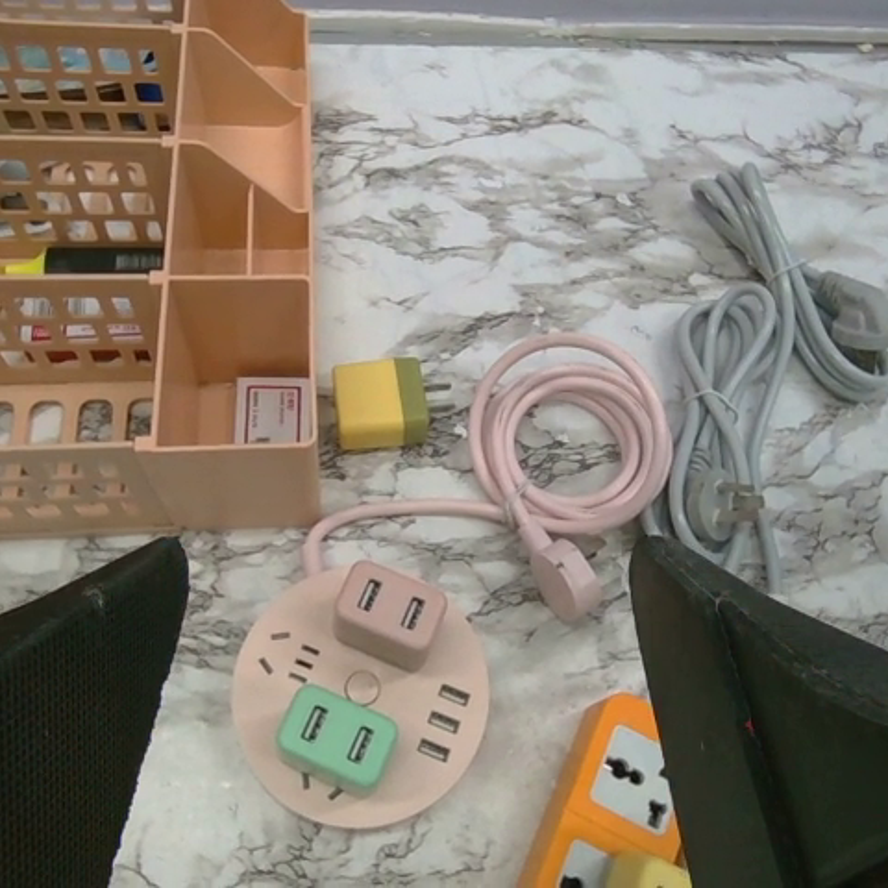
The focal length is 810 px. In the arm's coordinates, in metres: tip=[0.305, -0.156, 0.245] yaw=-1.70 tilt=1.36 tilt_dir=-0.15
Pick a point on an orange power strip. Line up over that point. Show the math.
Orange power strip: pixel (611, 805)
Where the gripper would land: (370, 707)
Error right in the image ≈ 0.101 m
Error up in the image ≈ -0.030 m
Image right, in the arm's axes = (cos(yaw), sin(yaw)) = (cos(-1.70), sin(-1.70)) = (-0.129, -0.992)
Image up, in the arm's axes = (-sin(yaw), cos(yaw)) = (0.992, -0.129)
Move = error right * image right + error up * image up = 0.101 * (-0.129, -0.992) + (-0.030) * (0.992, -0.129) = (-0.043, -0.096) m
New position = tip + move = (0.305, -0.156) + (-0.043, -0.096) = (0.262, -0.252) m
Distance to move = sqrt((-0.043)^2 + (-0.096)^2) = 0.105 m
Lined up before moving (within 0.02 m)? 0.105 >= 0.02, so no
